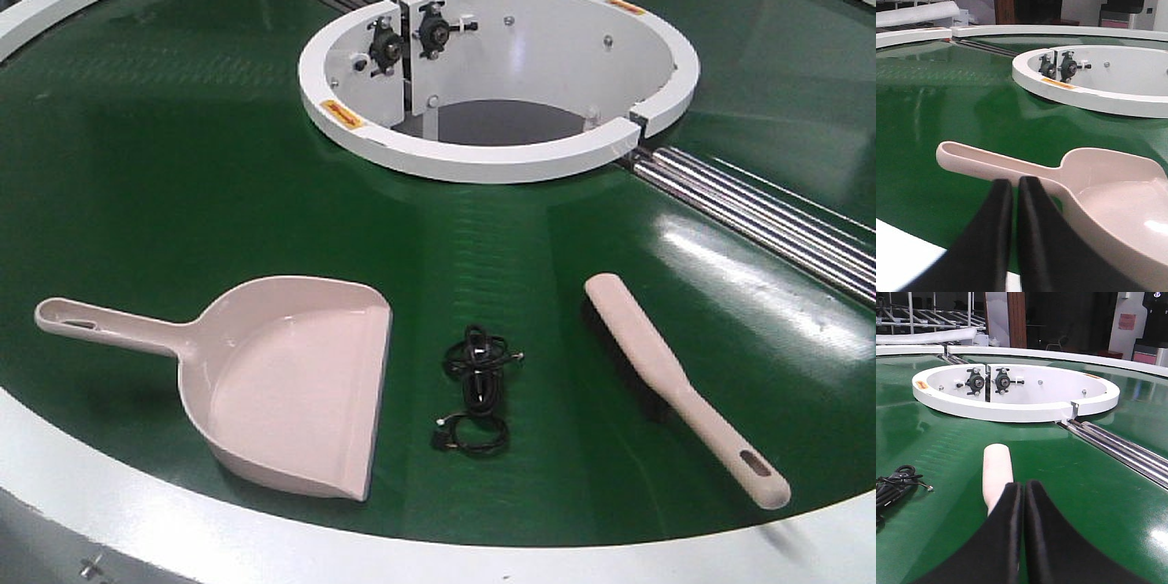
how far do I still have to push forward to be even with the dustpan at pixel (1136, 207)
In centimetres, please. Return JSON.

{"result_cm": 25.2}

How far must the end effector travel sideways and vertically to aim directly at the dustpan at pixel (1136, 207), in centimetres? Return JSON. Positive means right and up.

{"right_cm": 14.5, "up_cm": -19.0}

